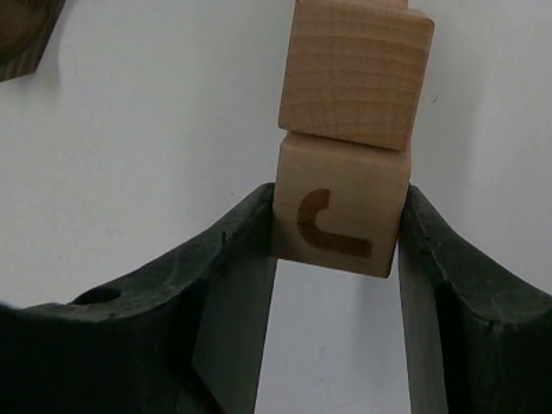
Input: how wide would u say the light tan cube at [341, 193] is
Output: 2.9 cm
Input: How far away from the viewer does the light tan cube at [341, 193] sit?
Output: 12.3 cm
